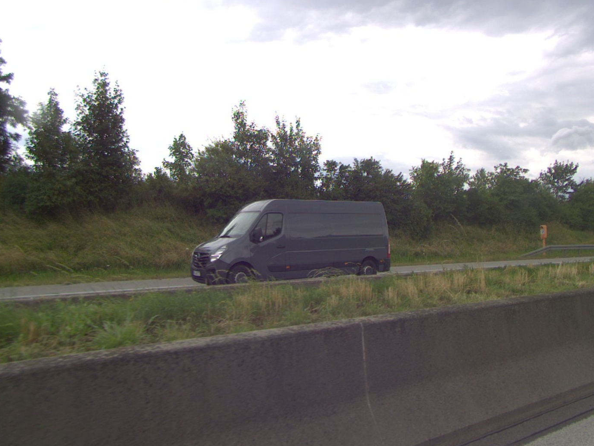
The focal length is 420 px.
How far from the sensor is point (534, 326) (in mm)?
3934

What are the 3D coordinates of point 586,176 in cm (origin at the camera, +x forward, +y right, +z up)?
(5062, 3333, 519)

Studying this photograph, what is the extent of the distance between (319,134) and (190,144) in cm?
870

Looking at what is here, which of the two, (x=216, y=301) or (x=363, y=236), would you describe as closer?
(x=216, y=301)

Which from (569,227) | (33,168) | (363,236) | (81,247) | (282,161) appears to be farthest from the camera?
(569,227)

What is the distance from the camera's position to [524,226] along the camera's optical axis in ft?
126

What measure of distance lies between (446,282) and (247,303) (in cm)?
233

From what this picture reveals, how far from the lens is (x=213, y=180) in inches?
880

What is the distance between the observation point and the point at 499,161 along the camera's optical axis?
3924 cm

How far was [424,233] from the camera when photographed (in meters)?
14.5

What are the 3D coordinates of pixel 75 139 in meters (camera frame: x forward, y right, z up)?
(20.22, -10.86, 3.94)

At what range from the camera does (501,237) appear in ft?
111

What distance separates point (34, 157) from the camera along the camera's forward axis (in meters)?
19.7

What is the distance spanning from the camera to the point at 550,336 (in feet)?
13.3

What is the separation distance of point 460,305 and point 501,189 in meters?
39.6

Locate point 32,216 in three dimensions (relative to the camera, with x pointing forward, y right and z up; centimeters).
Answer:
(1840, -1184, 27)

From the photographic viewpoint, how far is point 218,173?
2258 cm

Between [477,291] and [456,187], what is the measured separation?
3297 centimetres

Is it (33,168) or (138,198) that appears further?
(138,198)

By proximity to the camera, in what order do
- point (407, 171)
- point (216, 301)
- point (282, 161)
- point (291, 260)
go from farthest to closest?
point (407, 171) > point (282, 161) > point (291, 260) > point (216, 301)

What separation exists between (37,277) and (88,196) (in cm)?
787

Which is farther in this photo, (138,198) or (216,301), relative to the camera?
(138,198)

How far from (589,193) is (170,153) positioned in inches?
1755
